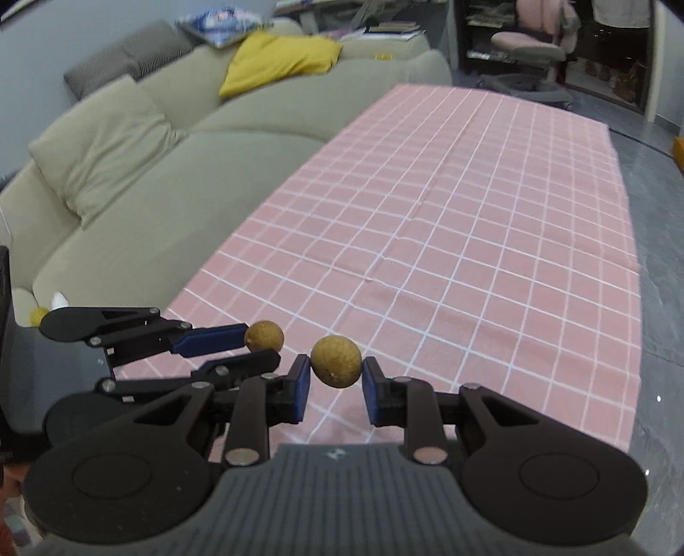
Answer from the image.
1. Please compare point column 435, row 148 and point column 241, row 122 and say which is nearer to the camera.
point column 435, row 148
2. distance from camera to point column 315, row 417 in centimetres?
27.4 centimeters
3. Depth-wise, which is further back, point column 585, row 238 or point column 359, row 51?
point column 359, row 51
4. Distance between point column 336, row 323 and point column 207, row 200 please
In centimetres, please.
38.8 centimeters
